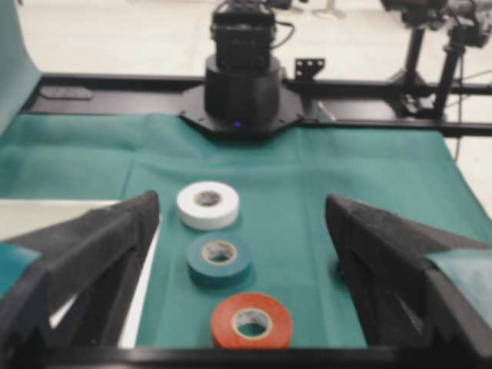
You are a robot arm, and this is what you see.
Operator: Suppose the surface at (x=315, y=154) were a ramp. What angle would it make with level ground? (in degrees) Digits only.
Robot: 0
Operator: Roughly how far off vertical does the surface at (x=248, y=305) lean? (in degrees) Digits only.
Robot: 81
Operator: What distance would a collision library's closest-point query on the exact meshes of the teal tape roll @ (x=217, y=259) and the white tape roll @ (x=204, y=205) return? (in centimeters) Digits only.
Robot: 3
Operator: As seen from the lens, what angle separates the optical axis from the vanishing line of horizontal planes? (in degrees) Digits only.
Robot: 34
